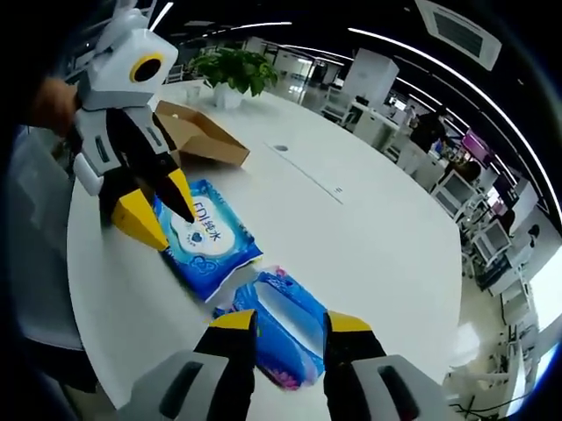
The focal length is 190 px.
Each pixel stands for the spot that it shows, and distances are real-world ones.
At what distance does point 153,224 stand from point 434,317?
0.481 metres

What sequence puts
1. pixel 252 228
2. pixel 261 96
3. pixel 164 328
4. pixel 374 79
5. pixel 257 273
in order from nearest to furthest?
pixel 164 328, pixel 257 273, pixel 252 228, pixel 261 96, pixel 374 79

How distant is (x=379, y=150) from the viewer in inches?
114.47

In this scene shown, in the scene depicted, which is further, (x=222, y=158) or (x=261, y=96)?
(x=261, y=96)

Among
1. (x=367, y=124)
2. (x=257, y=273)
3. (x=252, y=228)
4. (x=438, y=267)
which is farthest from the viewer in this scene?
(x=367, y=124)

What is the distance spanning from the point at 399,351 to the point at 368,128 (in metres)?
3.161

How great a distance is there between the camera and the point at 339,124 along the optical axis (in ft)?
9.298

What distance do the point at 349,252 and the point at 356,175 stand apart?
1.031ft

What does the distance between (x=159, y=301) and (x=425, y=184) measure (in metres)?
3.110

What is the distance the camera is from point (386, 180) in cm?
61.2

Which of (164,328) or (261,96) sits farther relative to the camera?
(261,96)

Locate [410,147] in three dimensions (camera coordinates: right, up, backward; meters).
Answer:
(1.697, 1.085, -2.029)

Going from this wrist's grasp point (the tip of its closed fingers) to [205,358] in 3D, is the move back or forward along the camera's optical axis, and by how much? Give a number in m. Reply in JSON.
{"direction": "back", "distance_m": 0.073}

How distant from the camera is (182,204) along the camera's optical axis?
5.53 inches

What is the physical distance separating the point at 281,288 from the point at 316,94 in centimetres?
545.1

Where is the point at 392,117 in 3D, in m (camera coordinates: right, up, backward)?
(2.901, 3.030, -4.006)

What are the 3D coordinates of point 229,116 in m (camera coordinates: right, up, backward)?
(-0.234, 0.431, -0.615)

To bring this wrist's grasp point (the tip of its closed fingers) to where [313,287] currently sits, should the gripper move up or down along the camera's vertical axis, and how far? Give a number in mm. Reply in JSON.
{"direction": "down", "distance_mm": 36}

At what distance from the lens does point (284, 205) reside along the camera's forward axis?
1.175 feet

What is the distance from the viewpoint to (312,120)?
84.3cm

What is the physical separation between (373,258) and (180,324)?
34.2cm

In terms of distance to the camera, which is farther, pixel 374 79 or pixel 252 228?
pixel 374 79

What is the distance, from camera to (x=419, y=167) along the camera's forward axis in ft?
7.120

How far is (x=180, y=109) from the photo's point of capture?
1.320 ft

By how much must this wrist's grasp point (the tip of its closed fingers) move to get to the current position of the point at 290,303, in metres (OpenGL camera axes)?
(-0.010, -0.024, -0.048)

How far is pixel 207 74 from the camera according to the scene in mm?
507

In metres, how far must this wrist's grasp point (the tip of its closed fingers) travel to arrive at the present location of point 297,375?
0.093
